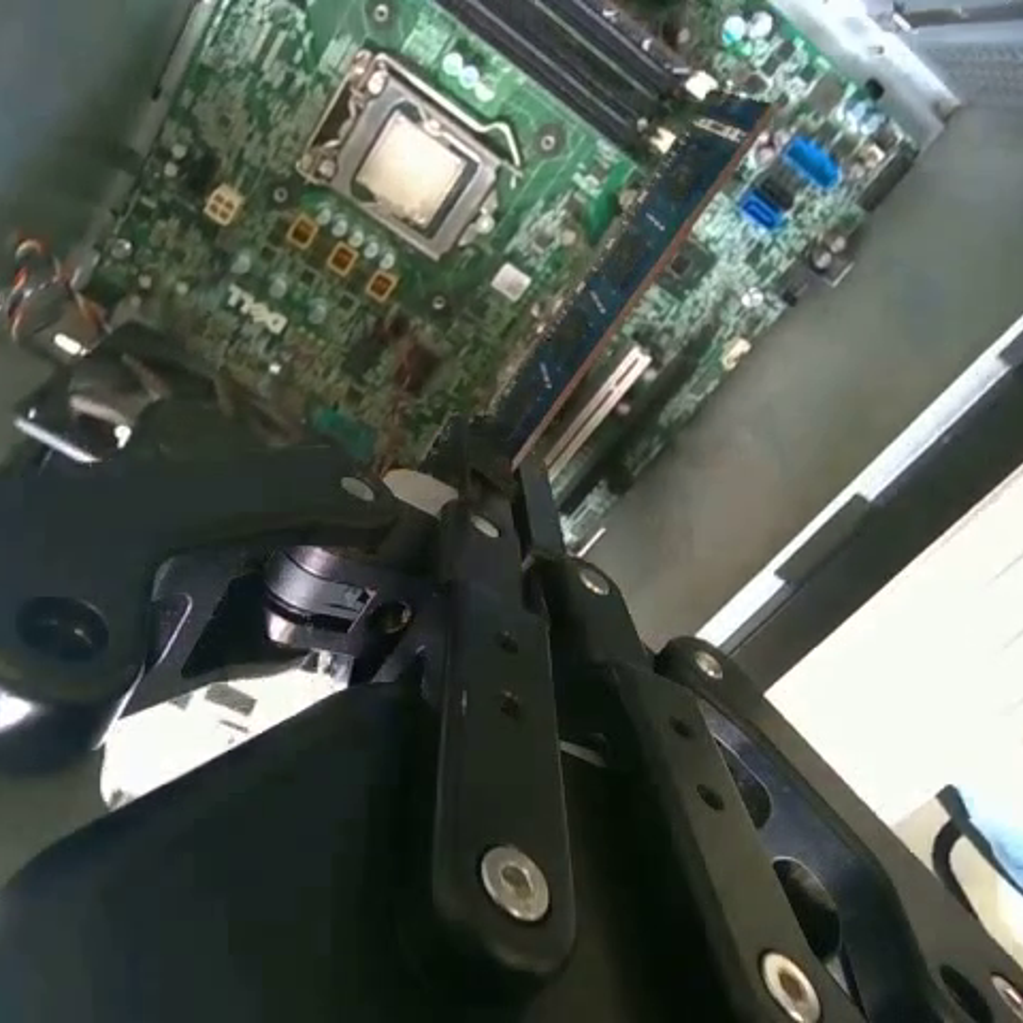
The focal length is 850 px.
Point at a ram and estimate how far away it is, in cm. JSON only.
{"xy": [648, 244], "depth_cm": 14.3}
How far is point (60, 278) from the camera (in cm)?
31.1
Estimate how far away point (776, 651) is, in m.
0.242
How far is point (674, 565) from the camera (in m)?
0.328
